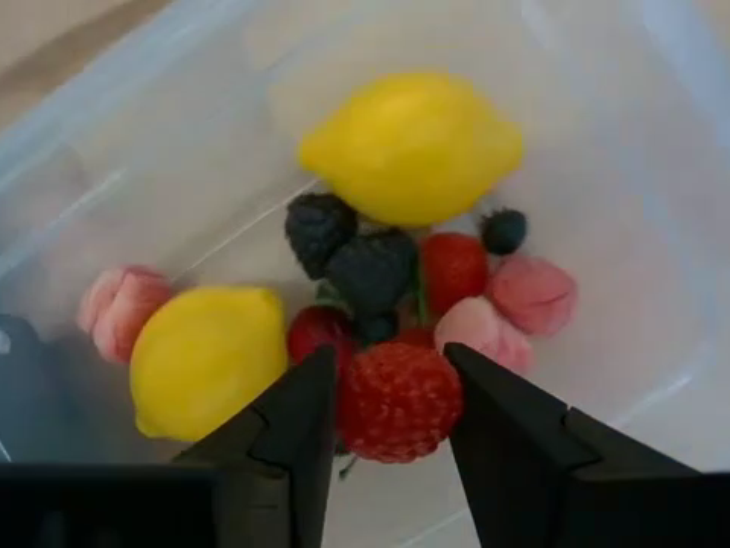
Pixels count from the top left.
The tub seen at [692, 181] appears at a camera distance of 17.5 cm.
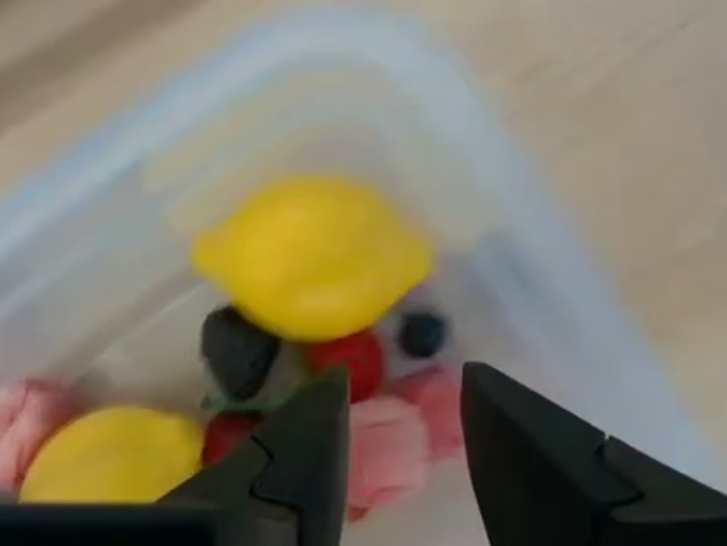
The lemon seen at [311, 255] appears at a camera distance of 14.2 cm.
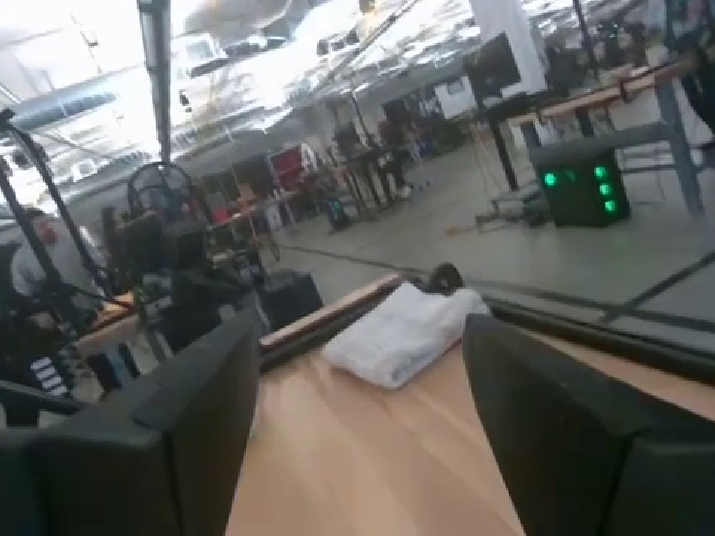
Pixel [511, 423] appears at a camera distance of 8.7 cm.
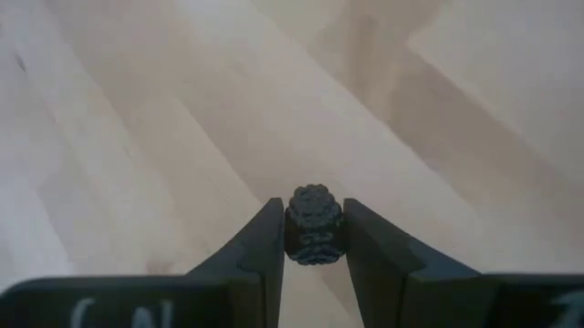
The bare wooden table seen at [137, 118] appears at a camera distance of 23.4 cm.
